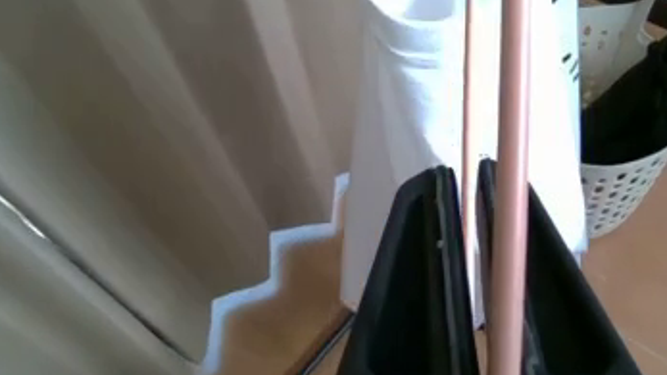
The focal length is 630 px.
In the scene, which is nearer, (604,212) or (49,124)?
(49,124)

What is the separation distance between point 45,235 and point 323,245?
0.623 meters

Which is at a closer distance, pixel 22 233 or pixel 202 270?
pixel 22 233

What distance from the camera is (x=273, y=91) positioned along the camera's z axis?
1.024m

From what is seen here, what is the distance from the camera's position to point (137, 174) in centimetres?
92.3

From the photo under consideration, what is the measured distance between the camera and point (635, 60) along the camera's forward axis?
45.96 inches

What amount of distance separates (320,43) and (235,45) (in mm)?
173

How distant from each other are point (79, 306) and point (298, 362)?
43.6 cm

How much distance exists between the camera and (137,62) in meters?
0.824

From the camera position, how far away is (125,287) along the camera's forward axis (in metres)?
1.004

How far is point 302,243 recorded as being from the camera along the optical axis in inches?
53.08

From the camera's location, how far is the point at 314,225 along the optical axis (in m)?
1.326

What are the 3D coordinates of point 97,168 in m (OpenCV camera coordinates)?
(-0.307, -0.024, 0.872)

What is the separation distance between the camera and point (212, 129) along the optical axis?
3.211 ft

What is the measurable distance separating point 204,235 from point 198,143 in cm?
19.0

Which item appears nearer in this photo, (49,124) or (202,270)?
(49,124)

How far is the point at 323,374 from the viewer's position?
1205 millimetres

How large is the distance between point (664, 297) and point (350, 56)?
2.485ft

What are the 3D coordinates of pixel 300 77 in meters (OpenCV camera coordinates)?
(-0.050, -0.179, 1.051)

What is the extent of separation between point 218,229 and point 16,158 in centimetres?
38.5

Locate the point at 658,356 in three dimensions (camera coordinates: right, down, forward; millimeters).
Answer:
(603, 314, 1081)
